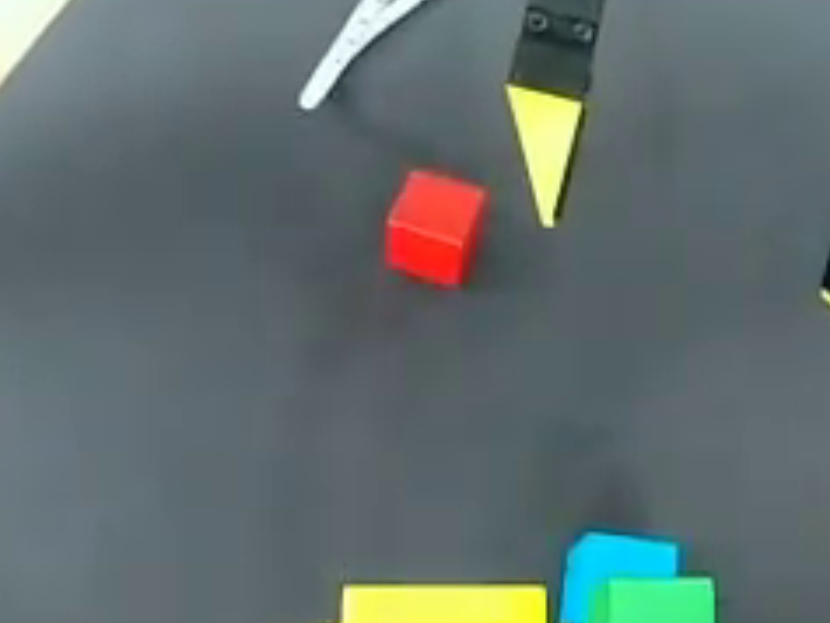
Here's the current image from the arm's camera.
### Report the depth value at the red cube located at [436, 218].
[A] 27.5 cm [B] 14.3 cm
[A]

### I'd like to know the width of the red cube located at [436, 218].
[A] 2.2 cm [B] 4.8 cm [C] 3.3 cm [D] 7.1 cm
[C]

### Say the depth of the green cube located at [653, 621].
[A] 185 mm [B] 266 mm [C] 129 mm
[A]

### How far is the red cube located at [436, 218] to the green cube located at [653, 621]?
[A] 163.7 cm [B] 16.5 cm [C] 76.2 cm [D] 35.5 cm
[B]

